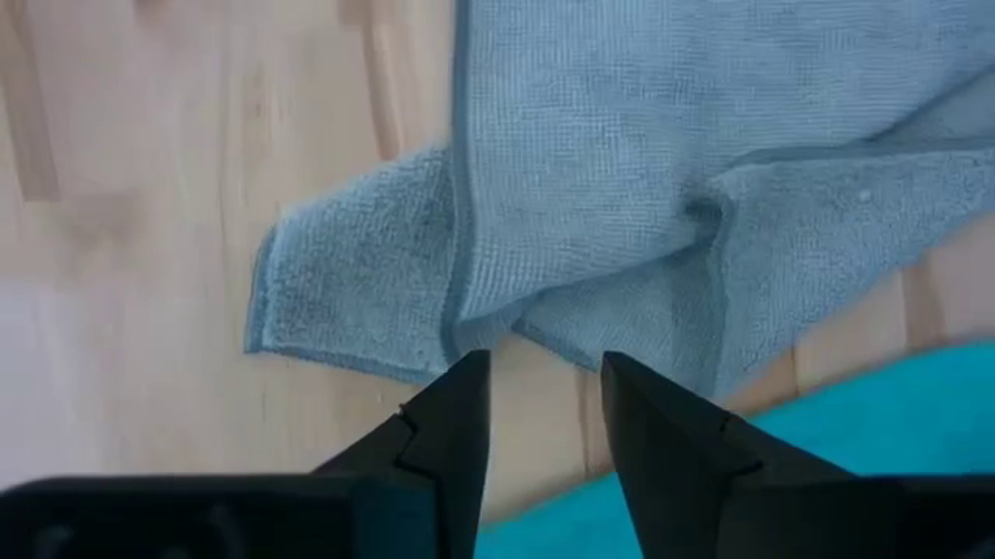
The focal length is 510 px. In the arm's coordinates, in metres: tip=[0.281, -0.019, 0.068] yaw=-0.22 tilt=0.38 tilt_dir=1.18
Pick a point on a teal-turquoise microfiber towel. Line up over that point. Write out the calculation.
Teal-turquoise microfiber towel: pixel (899, 421)
Where the gripper would land: (518, 344)
Gap right in the image ≈ 0.144 m
Gap up in the image ≈ -0.029 m
Image right, in the arm's axes = (cos(yaw), sin(yaw)) = (cos(-0.22), sin(-0.22)) = (0.976, -0.218)
Image up, in the arm's axes = (-sin(yaw), cos(yaw)) = (0.218, 0.976)
Move = gap right · image right + gap up · image up = 0.144 · (0.976, -0.218) + (-0.029) · (0.218, 0.976) = (0.134, -0.060) m
Goal = tip + move = (0.281, -0.019) + (0.134, -0.060) = (0.415, -0.079) m
Length of the move = √(0.134² + (-0.060)²) = 0.147 m
Lined up before the move (within 0.02 m)? 0.147 ≥ 0.02, so no
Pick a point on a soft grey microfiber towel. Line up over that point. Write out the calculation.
Soft grey microfiber towel: pixel (717, 156)
Where the gripper would land: (518, 344)
Gap right in the image ≈ 0.068 m
Gap up in the image ≈ 0.065 m
Image right, in the arm's axes = (cos(yaw), sin(yaw)) = (cos(-0.22), sin(-0.22)) = (0.976, -0.218)
Image up, in the arm's axes = (-sin(yaw), cos(yaw)) = (0.218, 0.976)
Move = gap right · image right + gap up · image up = 0.068 · (0.976, -0.218) + 0.065 · (0.218, 0.976) = (0.081, 0.049) m
Goal = tip + move = (0.281, -0.019) + (0.081, 0.049) = (0.362, 0.030) m
Length of the move = √(0.081² + 0.049²) = 0.095 m
Lined up before the move (within 0.02 m)? 0.095 ≥ 0.02, so no
